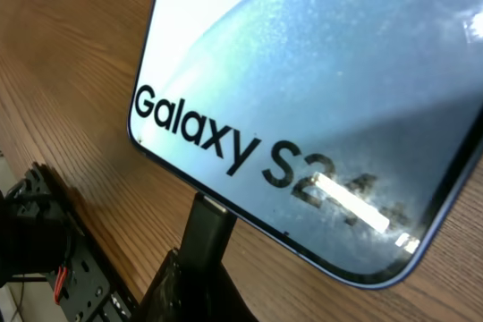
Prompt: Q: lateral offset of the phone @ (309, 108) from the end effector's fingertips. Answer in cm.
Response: Right 2.0 centimeters

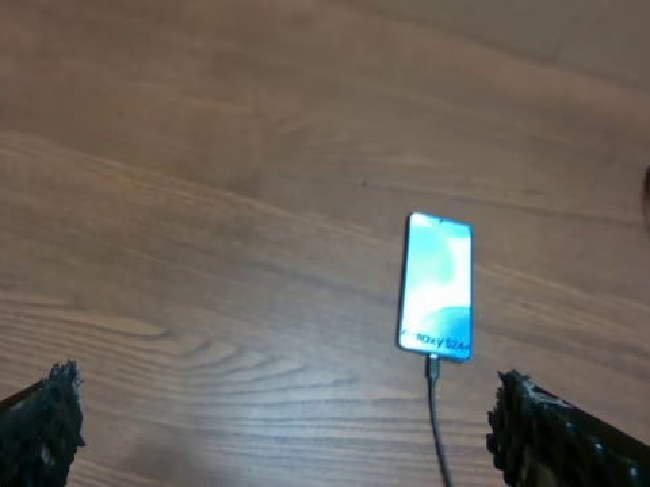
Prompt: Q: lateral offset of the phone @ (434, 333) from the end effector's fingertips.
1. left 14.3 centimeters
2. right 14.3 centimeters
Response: 2. right 14.3 centimeters

